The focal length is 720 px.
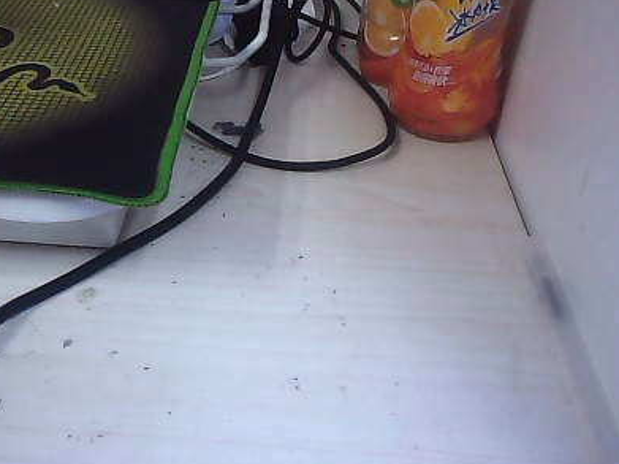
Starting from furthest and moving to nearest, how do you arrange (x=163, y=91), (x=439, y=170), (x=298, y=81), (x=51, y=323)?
(x=298, y=81) → (x=439, y=170) → (x=163, y=91) → (x=51, y=323)

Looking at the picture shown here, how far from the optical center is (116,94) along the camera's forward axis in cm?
32.0

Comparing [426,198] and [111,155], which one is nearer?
[111,155]

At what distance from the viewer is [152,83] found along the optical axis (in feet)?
1.09

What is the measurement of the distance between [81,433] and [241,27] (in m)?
0.30

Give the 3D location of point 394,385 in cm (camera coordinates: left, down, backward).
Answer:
(-3.4, 6.1, -28.5)

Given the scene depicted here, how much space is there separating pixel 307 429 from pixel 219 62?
248 millimetres

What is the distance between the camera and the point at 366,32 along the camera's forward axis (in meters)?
0.49

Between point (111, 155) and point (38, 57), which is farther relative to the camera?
point (38, 57)

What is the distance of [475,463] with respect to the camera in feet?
0.86

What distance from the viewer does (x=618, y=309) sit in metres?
0.28

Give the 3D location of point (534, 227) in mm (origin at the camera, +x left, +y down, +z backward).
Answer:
(-113, -2, -371)

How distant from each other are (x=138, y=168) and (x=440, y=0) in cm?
20.8

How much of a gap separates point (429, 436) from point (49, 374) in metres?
0.15

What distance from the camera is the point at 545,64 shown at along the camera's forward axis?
37.5 centimetres

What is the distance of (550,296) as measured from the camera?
0.34 metres

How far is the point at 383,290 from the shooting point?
1.077 ft

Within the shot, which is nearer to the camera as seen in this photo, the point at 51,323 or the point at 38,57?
the point at 51,323

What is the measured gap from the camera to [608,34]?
1.015ft

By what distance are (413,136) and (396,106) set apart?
24mm

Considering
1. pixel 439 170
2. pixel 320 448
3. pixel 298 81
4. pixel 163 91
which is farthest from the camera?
pixel 298 81

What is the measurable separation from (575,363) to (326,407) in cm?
10.7

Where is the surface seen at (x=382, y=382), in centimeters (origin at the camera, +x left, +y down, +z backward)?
(-2.9, 5.9, -28.6)
